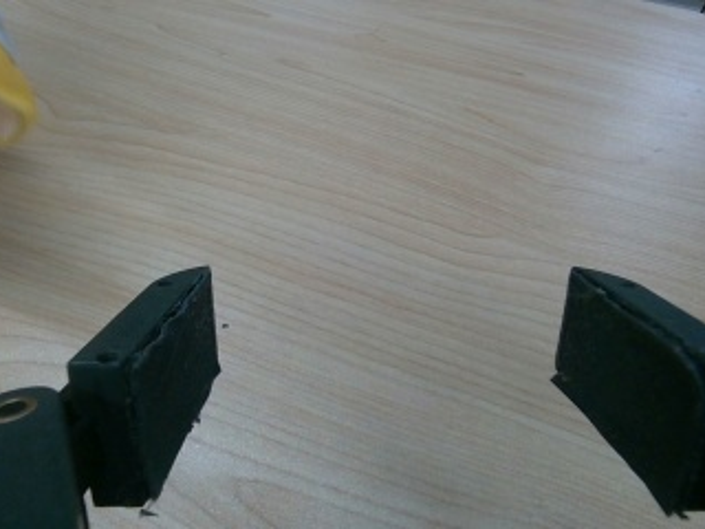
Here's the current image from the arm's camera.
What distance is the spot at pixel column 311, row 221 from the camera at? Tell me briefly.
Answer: Around 19.7 centimeters.
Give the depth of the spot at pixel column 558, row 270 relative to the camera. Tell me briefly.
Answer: 19.1 centimeters or so.
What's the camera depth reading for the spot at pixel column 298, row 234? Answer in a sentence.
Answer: I'd say 19.2 centimeters.
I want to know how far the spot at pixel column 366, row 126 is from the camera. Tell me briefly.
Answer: Roughly 24.5 centimeters from the viewpoint.
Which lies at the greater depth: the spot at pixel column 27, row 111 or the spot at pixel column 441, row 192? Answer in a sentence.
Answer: The spot at pixel column 441, row 192 is farther.
